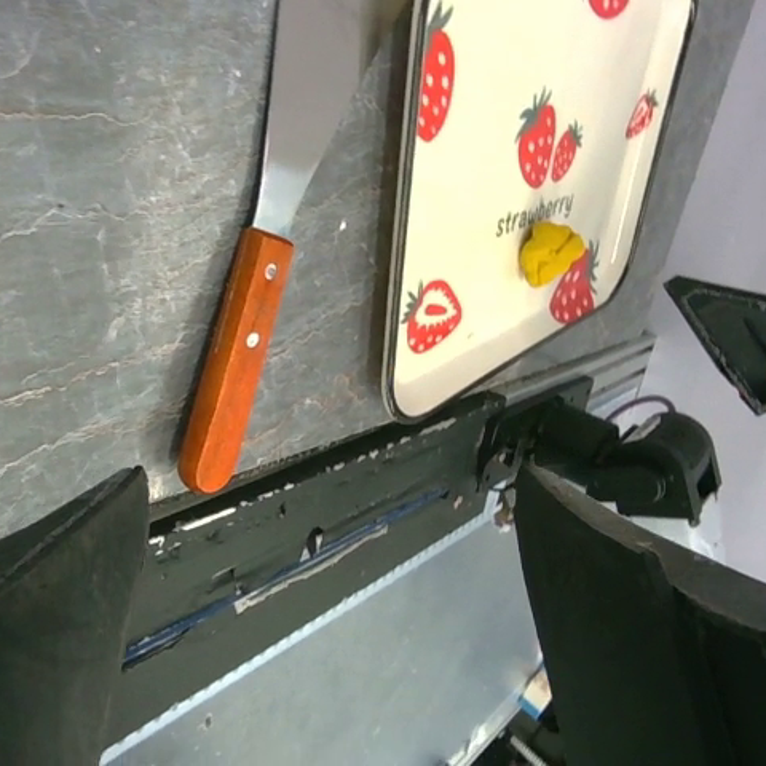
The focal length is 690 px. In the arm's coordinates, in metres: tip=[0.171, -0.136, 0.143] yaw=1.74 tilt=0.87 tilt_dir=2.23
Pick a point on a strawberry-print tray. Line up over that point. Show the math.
Strawberry-print tray: at (543, 75)
Spot straight below the gripper: (34, 300)
Gap right in the picture ≈ 0.327 m
Gap up in the picture ≈ 0.050 m
Picture right, in the arm's axes = (cos(yaw), sin(yaw)) = (cos(1.74), sin(1.74)) = (-0.168, 0.986)
Picture up, in the arm's axes = (-sin(yaw), cos(yaw)) = (-0.986, -0.168)
Move = gap right × picture right + gap up × picture up = 0.327 × (-0.168, 0.986) + 0.050 × (-0.986, -0.168) = (-0.104, 0.314) m
Goal = tip + move = (0.171, -0.136) + (-0.104, 0.314) = (0.067, 0.178) m
Length of the move = √((-0.104)² + 0.314²) = 0.331 m
Already lined up (within 0.02 m)? 0.331 ≥ 0.02, so no
